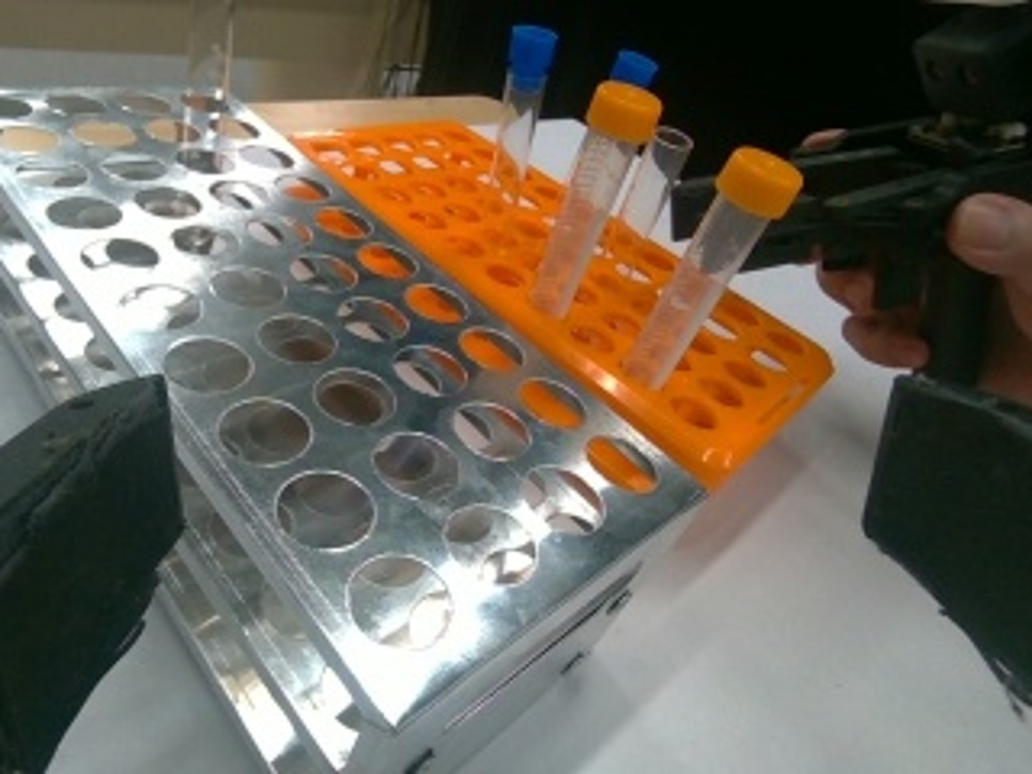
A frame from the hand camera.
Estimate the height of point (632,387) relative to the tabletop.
about 49 millimetres
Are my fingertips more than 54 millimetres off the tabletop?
yes
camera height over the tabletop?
about 181 millimetres
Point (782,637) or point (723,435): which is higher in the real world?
point (723,435)
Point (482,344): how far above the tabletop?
about 71 millimetres
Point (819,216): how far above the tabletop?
about 108 millimetres
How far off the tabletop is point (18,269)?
about 44 millimetres
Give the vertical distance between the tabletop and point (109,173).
about 74 millimetres
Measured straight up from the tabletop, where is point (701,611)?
about 0 millimetres
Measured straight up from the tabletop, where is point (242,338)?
about 75 millimetres
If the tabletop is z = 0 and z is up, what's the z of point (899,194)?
about 123 millimetres
